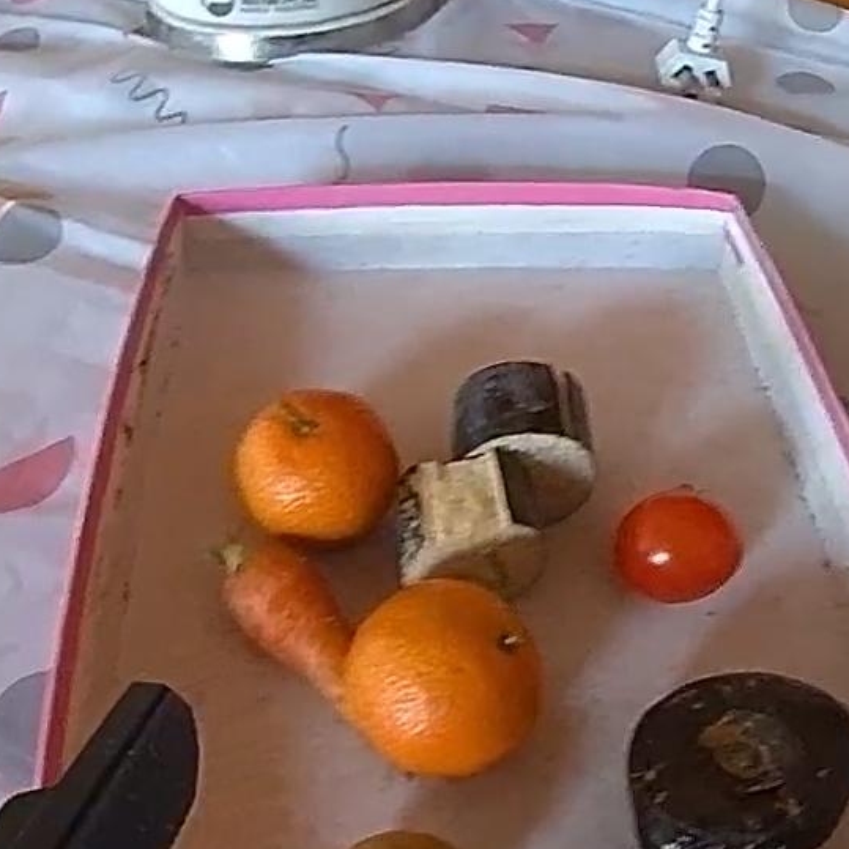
(1) If a scanner read the photo column by column starting from the right, which would it reach first: the carrot or the red tomato at <678, 547>? Return JSON.
Solution: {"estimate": "the red tomato"}
(2) If the photo were rotated 180 degrees, which side of the carrot would the red tomato at <678, 547> be on, left or right? Return JSON.
Solution: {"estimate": "left"}
